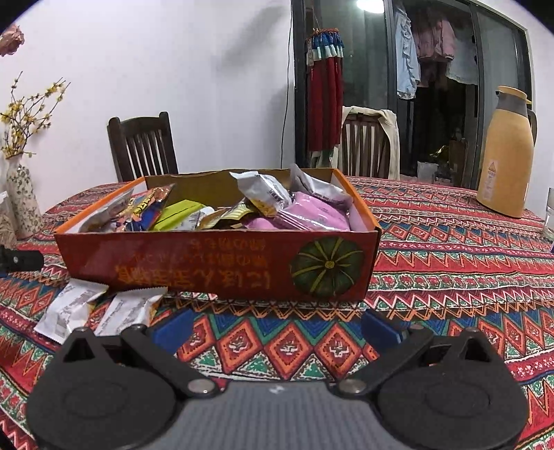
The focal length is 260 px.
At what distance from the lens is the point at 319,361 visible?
0.552ft

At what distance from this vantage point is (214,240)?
19.2 centimetres

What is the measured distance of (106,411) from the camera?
3.8 centimetres

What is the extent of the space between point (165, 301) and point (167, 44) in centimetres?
140.6

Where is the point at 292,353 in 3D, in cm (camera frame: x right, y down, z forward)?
(1.0, 7.5, 17.6)

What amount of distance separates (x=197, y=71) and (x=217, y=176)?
144.4 cm

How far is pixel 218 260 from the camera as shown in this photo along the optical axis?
0.20 meters

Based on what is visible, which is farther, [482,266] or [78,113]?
[78,113]

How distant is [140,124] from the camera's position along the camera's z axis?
34.47 inches

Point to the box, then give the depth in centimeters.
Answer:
(215, 263), 20.5 centimeters

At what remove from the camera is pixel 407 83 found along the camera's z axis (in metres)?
1.84

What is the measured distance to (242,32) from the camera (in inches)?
54.48

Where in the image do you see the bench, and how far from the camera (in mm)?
[450, 249], 297 mm

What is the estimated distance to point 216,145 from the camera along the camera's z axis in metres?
1.81

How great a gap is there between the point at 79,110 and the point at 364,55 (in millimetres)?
1950

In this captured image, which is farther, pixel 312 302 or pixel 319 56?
pixel 319 56

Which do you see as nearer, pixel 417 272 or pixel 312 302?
pixel 312 302

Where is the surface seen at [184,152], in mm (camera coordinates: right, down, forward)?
(-540, -566, 1350)

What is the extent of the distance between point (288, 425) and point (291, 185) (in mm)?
280
